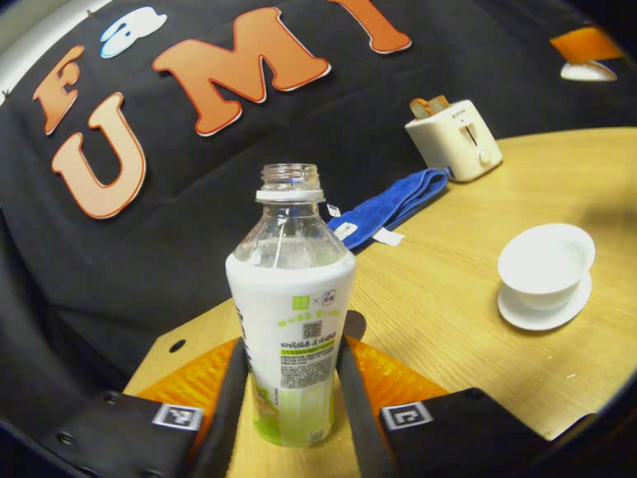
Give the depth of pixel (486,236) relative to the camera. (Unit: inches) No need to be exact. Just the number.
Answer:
11
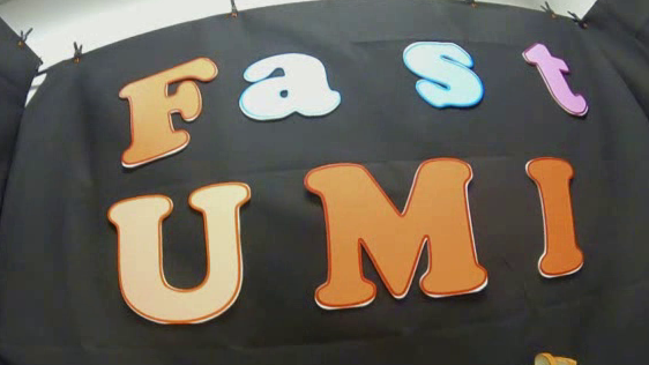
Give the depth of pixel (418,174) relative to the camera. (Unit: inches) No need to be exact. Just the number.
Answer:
29
